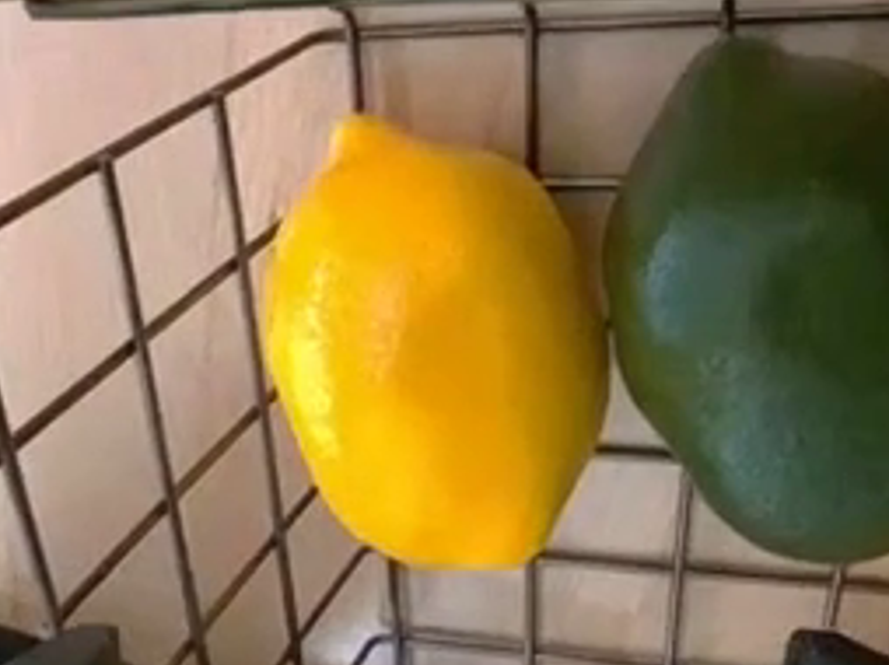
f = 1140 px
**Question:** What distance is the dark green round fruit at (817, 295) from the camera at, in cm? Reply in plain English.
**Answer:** The dark green round fruit at (817, 295) has a depth from the camera of 13.7 cm.

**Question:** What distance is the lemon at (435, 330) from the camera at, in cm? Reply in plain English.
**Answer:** The lemon at (435, 330) has a depth from the camera of 15.5 cm.

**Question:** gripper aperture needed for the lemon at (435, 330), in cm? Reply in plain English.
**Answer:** The estimated width of the lemon at (435, 330) is 5.2 cm.

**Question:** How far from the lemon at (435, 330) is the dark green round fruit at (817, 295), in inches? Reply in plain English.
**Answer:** Measured point to point, the dark green round fruit at (817, 295) and the lemon at (435, 330) are 1.9 in apart.

